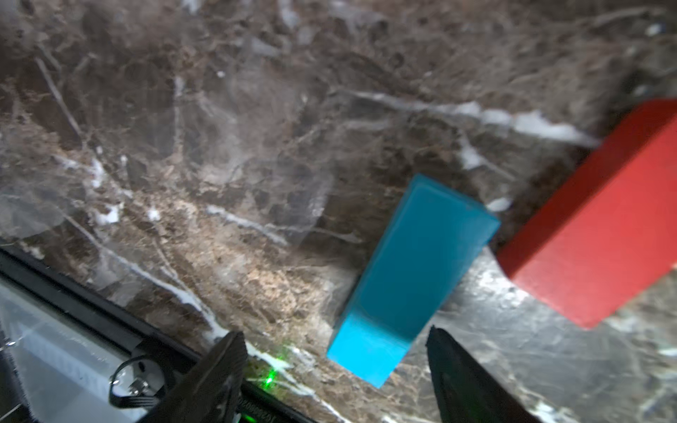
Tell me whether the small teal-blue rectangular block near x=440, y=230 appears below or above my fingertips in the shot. above
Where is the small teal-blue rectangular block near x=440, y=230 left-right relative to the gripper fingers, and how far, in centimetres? right 3.7 cm
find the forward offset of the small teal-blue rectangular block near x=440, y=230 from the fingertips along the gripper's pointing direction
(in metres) approximately 0.007 m
